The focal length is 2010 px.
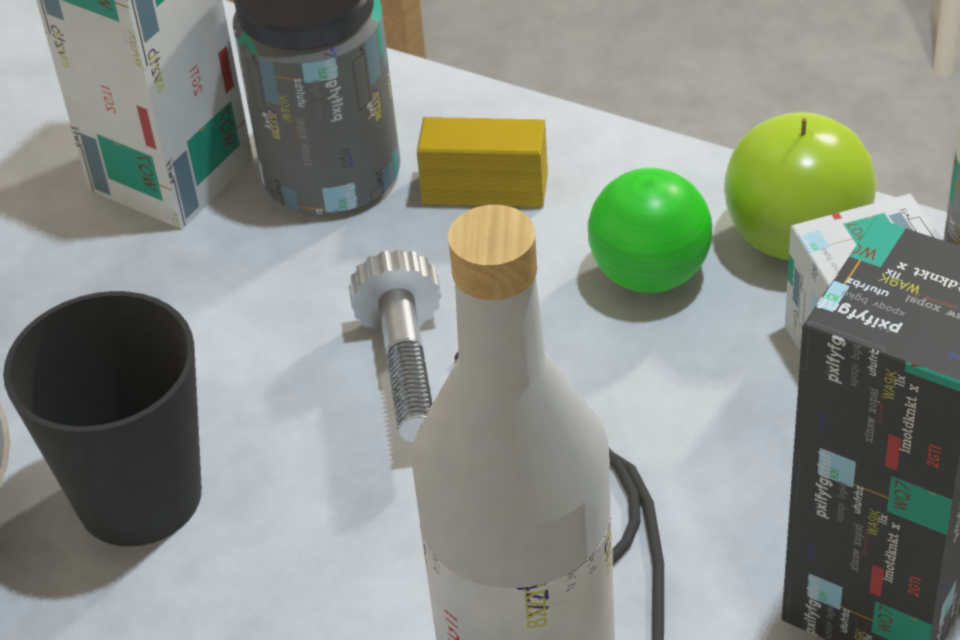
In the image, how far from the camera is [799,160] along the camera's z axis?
1.05m

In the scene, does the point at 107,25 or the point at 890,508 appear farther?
the point at 107,25

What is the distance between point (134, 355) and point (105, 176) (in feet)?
0.65

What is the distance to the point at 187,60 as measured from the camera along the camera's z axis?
1.09 metres

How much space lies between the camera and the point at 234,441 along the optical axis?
103.3 centimetres

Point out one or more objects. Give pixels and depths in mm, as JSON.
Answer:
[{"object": "bolt", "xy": [400, 314], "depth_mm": 1042}, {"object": "cup", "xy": [110, 382], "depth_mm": 999}]

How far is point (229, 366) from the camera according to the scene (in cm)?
107.0

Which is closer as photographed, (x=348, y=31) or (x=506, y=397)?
(x=506, y=397)

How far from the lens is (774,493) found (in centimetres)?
98.6

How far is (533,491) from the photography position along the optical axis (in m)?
0.74

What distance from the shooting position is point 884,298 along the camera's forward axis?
79.8 centimetres

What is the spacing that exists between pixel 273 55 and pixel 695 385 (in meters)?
0.28

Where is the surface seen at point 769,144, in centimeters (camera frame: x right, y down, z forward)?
(15.2, -9.2, 105.7)

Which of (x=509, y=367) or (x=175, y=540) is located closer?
(x=509, y=367)

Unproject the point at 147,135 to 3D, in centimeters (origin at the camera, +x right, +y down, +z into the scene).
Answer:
(-18.2, -10.1, 110.3)

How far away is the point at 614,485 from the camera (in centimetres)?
99.6

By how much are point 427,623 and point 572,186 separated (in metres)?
0.31

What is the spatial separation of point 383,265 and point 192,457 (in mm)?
150
